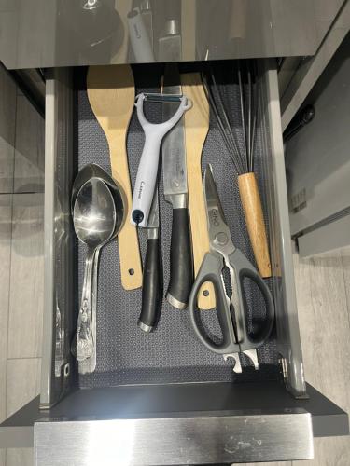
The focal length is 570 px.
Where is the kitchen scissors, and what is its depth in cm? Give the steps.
Location: (237, 299)
Endpoints: (207, 167), (241, 370)
Size in pixels = √((241 − 207)² + (370 − 167)²) = 206 px
True size ≈ 21.5 cm
Distance from the camera = focal length × true size ÷ size in pixels = 570 × 21.5 ÷ 206 = 59.5 cm
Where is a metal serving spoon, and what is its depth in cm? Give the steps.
Location: (95, 238)
Endpoints: (82, 359), (97, 178)
Size in pixels = √((97 − 82)² + (359 − 178)²) = 182 px
True size ≈ 19.7 cm
Distance from the camera = focal length × true size ÷ size in pixels = 570 × 19.7 ÷ 182 = 61.7 cm
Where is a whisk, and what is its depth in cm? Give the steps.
Location: (243, 153)
Endpoints: (239, 63), (263, 276)
Size in pixels = √((263 − 239)² + (276 − 63)²) = 214 px
True size ≈ 24.2 cm
Distance from the camera = focal length × true size ÷ size in pixels = 570 × 24.2 ÷ 214 = 64.5 cm
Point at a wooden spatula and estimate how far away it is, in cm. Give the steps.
Location: (194, 177)
Endpoints: (192, 73), (203, 308)
Size in pixels = √((203 − 192)² + (308 − 73)²) = 235 px
True size ≈ 26.3 cm
Distance from the camera = focal length × true size ÷ size in pixels = 570 × 26.3 ÷ 235 = 63.8 cm
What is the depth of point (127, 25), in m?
0.520
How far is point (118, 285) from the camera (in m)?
0.623
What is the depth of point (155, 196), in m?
0.632
